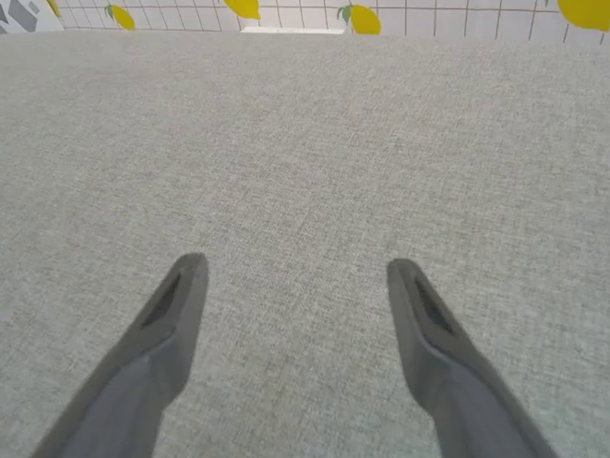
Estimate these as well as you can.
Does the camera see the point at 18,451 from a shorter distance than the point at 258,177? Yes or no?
Yes
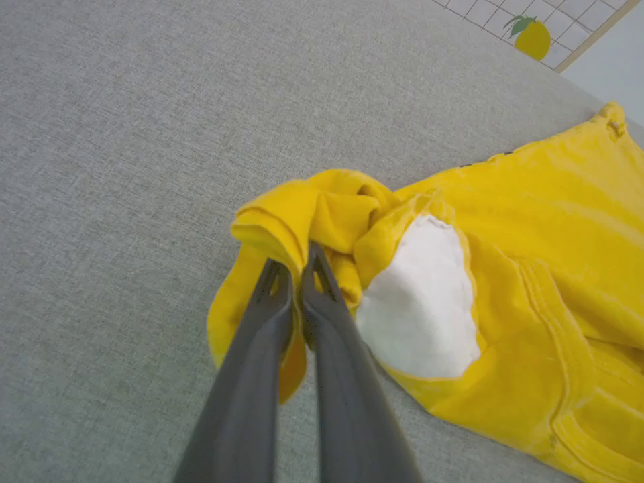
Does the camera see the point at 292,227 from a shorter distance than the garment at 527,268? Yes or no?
Yes
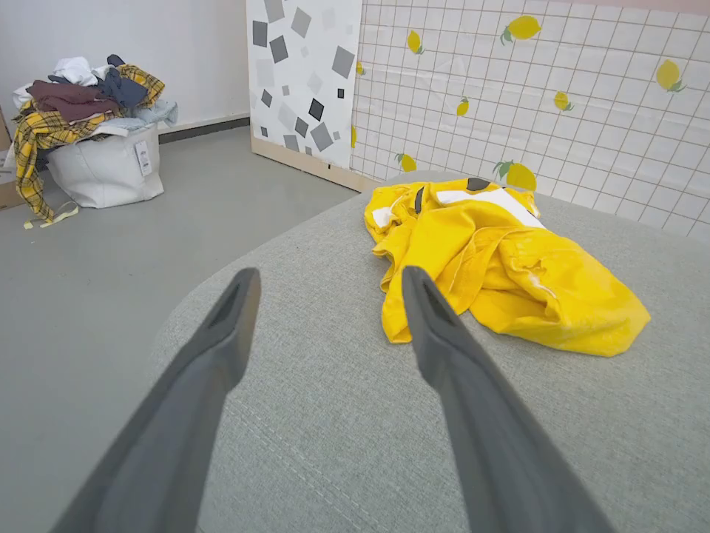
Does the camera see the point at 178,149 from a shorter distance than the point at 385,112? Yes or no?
No
